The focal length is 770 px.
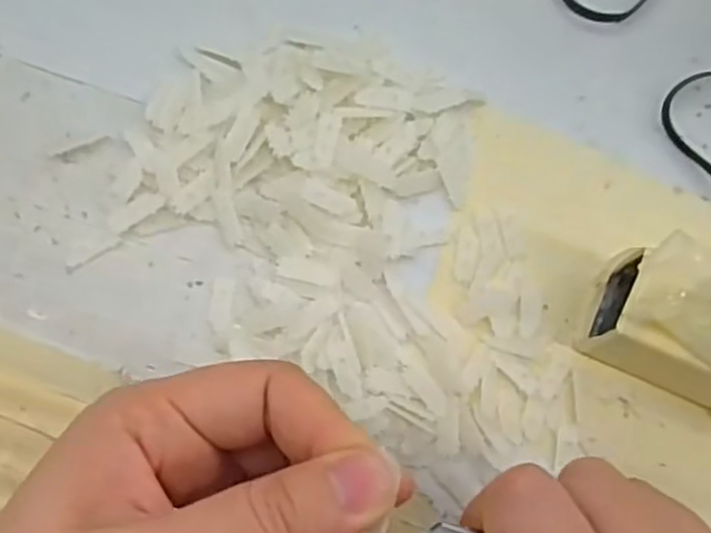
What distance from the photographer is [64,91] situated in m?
0.267

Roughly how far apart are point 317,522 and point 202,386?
4.7cm

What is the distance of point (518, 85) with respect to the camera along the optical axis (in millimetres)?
287

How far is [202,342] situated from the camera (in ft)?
0.816

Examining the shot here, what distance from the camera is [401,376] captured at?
248mm

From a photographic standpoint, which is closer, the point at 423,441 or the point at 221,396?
the point at 221,396

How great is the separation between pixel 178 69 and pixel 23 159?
59 mm

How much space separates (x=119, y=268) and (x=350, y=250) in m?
0.075

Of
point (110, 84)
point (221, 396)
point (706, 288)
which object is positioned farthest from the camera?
point (110, 84)

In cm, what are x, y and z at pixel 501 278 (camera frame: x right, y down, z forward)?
(5.0, 0.6, 26.5)

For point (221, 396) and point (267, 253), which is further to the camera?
point (267, 253)

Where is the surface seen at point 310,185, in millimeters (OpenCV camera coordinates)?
(-14, -24, 253)

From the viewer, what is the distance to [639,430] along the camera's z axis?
10.11 inches

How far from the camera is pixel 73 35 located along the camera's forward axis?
27.3cm

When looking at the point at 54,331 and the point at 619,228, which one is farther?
the point at 619,228

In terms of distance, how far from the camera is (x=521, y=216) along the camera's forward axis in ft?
0.897

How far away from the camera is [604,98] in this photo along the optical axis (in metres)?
0.289

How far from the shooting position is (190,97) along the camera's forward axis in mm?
267

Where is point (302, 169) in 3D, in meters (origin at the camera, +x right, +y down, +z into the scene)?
(-0.017, -0.030, 0.257)

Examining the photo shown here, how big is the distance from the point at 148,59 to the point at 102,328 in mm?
93

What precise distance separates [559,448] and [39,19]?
8.90 inches

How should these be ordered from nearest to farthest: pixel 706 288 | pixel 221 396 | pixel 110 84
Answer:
pixel 221 396 < pixel 706 288 < pixel 110 84

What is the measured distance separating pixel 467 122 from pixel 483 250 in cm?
4.6
